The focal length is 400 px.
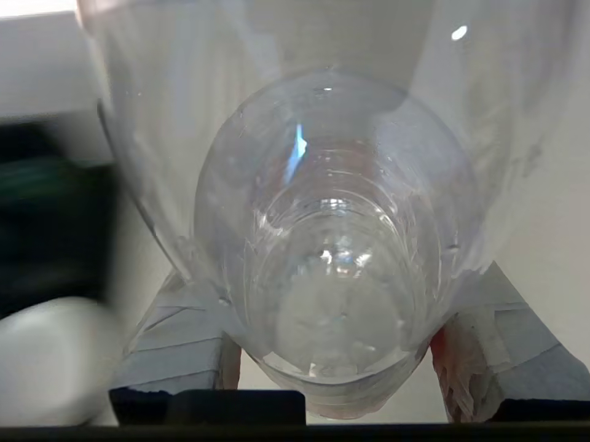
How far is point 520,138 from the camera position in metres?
0.378

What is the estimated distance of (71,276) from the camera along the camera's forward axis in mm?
323

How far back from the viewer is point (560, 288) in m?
0.321

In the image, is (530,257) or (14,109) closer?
(530,257)

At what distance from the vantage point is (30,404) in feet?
0.983

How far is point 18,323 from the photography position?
1.046 ft

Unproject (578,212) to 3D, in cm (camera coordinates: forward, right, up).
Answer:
(34.7, 25.2, 0.8)

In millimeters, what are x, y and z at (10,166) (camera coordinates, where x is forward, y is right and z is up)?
(305, -222, 42)

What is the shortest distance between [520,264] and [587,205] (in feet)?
0.291

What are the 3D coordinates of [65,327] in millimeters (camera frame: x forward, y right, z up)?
(320, -188, -87)

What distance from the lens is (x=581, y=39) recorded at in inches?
16.71

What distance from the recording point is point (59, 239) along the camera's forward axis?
12.60 inches

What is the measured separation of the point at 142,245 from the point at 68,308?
79mm

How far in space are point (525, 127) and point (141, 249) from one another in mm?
384

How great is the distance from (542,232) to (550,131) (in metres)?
0.110

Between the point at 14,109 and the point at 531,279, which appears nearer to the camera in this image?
the point at 531,279

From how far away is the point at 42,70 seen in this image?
0.457 metres

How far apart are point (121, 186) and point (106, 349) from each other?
15.2 cm

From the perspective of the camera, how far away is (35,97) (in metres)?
0.440

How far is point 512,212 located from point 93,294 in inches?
14.73
